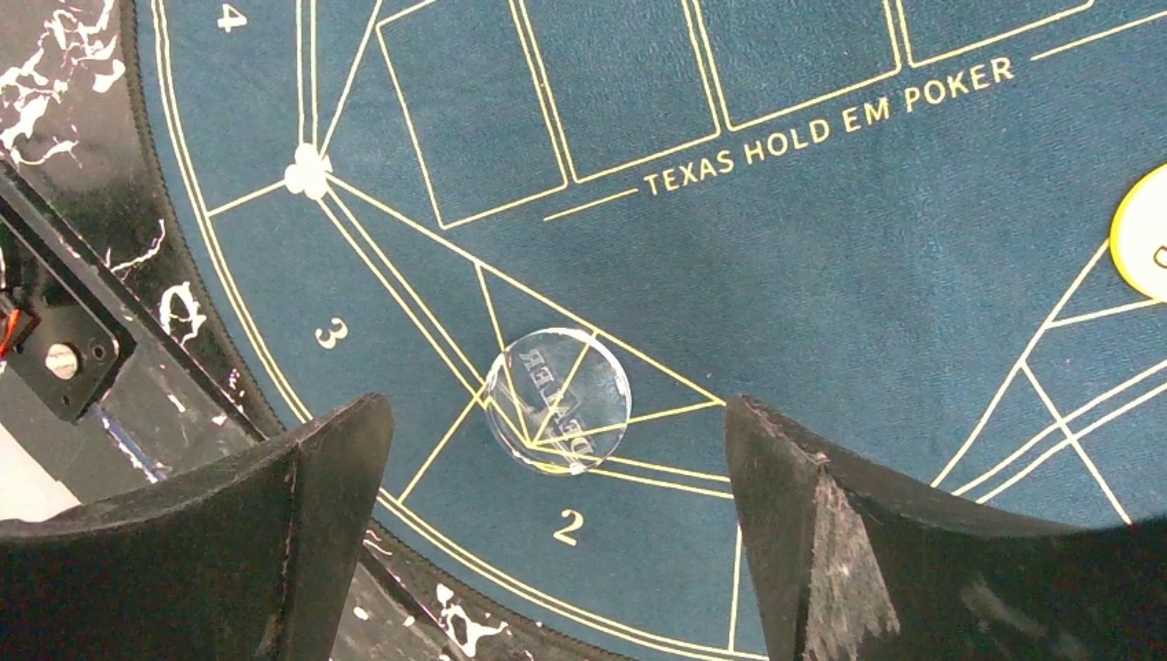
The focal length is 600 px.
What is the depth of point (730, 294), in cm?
23.5
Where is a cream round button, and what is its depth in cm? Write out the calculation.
Pixel: (1140, 219)
Opposite edges: (1138, 183), (1138, 289)
Size in the image = 289 − 183 = 106 px
Physical size ≈ 3.6 cm
Distance = focal length × physical size ÷ size in the image = 600 × 3.6 ÷ 106 = 20.4 cm
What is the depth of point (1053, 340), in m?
0.21
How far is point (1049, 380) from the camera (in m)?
0.21
